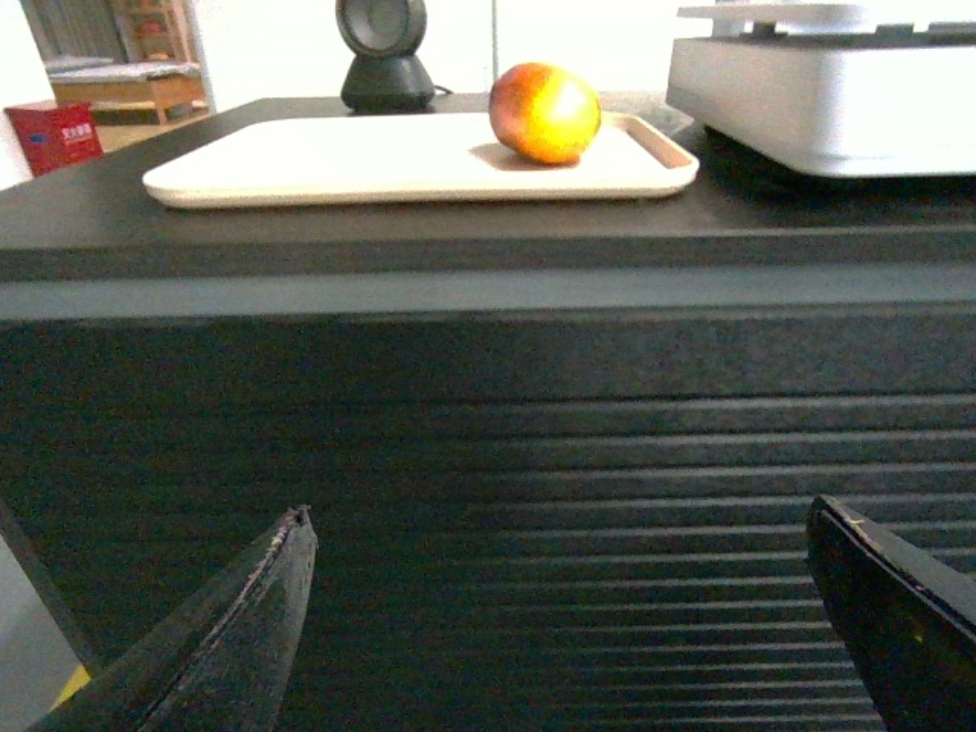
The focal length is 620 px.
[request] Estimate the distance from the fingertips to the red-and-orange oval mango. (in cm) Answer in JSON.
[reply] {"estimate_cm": 31.8}
